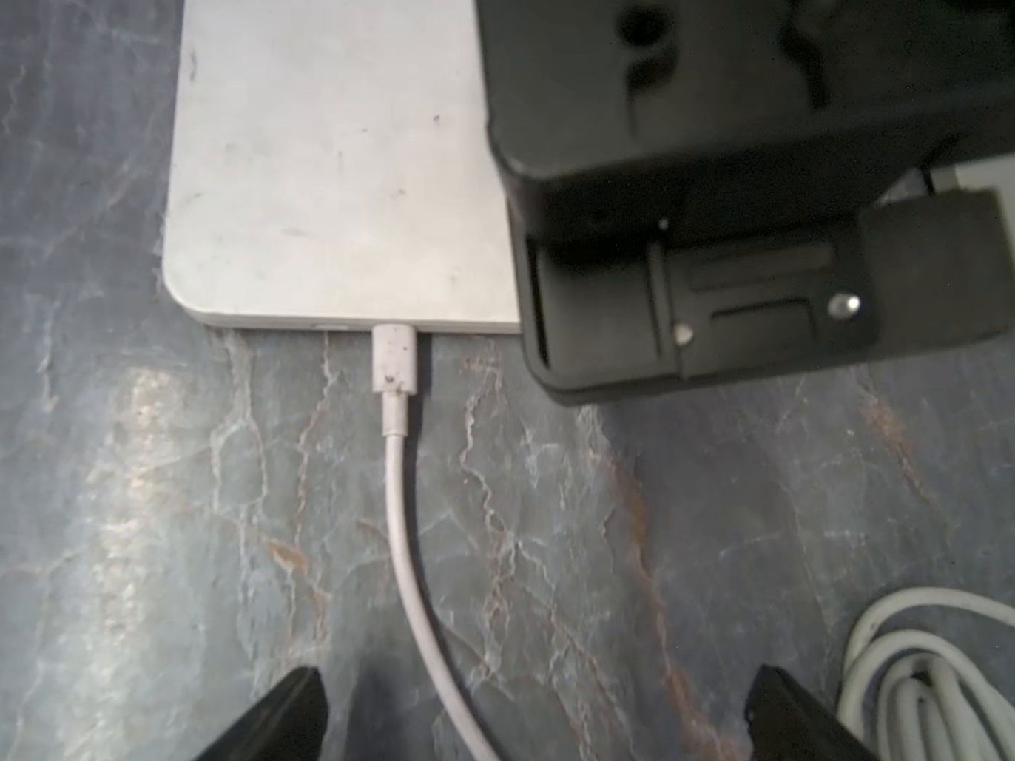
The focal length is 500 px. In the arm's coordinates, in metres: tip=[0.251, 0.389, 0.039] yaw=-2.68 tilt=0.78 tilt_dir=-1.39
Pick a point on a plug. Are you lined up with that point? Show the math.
Plug: pixel (396, 361)
Going straight down, the gripper lands at: (501, 677)
Error right in the image ≈ -0.030 m
Error up in the image ≈ 0.070 m
Image right, in the arm's axes = (cos(yaw), sin(yaw)) = (cos(-2.68), sin(-2.68)) = (-0.895, -0.445)
Image up, in the arm's axes = (-sin(yaw), cos(yaw)) = (0.445, -0.895)
Move = error right * image right + error up * image up = -0.030 * (-0.895, -0.445) + 0.070 * (0.445, -0.895) = (0.058, -0.049) m
Target = tip + move = (0.251, 0.389) + (0.058, -0.049) = (0.309, 0.340) m
Distance to move = sqrt(0.058^2 + (-0.049)^2) = 0.076 m
Lined up (within 0.02 m)? 0.076 >= 0.02, so no
